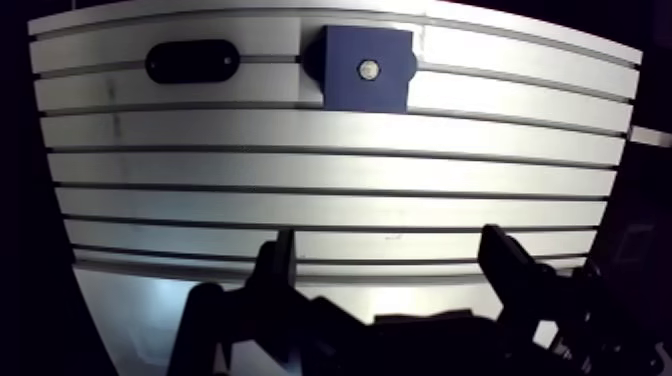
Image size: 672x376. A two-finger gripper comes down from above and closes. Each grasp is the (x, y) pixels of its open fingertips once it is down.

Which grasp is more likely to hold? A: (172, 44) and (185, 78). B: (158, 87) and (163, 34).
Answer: B

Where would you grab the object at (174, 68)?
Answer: [[190, 89], [203, 31]]

